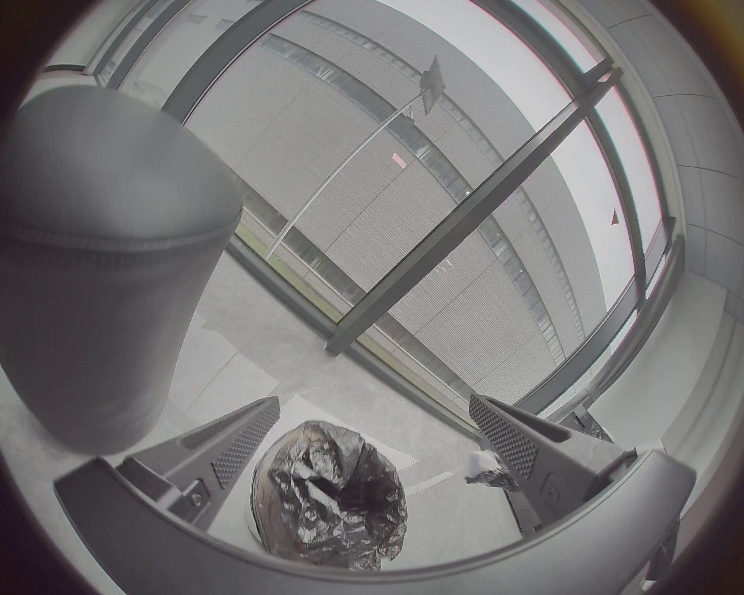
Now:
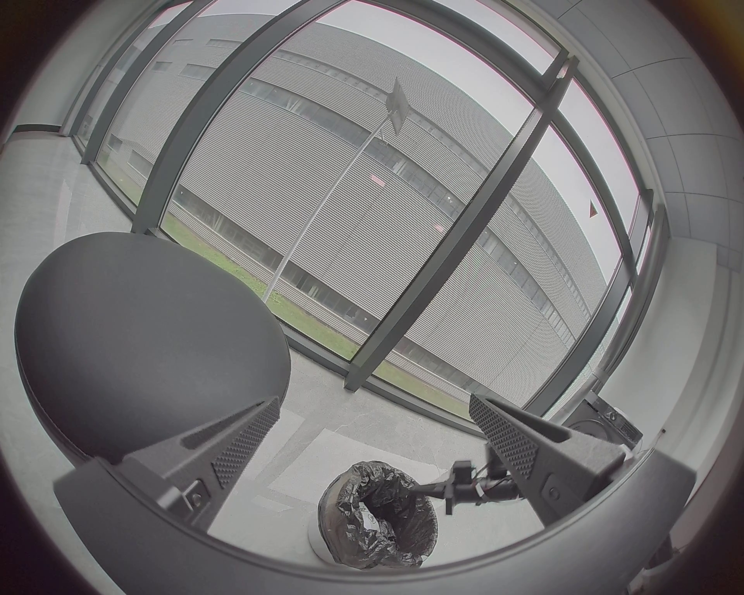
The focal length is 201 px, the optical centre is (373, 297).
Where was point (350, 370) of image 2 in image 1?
[335, 332]
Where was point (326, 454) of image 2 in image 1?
[290, 414]
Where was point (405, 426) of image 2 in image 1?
[384, 403]
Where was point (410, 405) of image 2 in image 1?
[393, 382]
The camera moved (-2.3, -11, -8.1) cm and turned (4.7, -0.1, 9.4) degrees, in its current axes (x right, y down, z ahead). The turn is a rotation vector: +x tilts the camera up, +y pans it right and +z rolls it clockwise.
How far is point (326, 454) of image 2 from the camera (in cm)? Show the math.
In image 1: (290, 414)
Lens distortion: too large to triangulate
Depth by eye ≈ 56.3 cm
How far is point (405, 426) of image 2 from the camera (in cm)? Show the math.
In image 1: (384, 403)
Lens distortion: too large to triangulate
Depth by eye ≈ 93.2 cm
